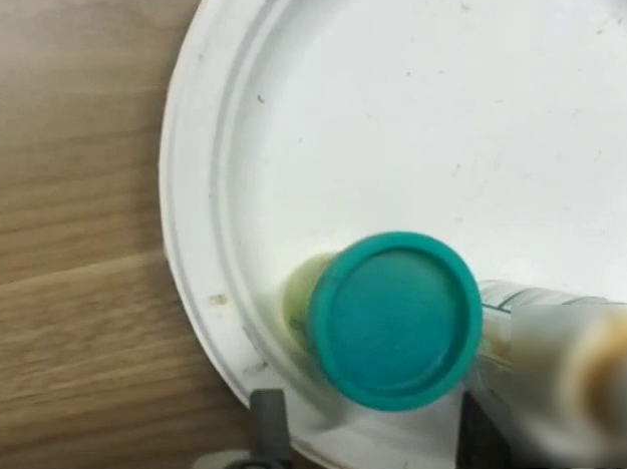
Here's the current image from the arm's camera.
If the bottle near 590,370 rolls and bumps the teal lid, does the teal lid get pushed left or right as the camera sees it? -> Left
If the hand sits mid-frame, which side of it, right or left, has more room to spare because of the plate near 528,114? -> Left
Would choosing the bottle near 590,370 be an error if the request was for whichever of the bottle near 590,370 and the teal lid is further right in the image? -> No
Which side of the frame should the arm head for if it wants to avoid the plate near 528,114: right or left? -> Left
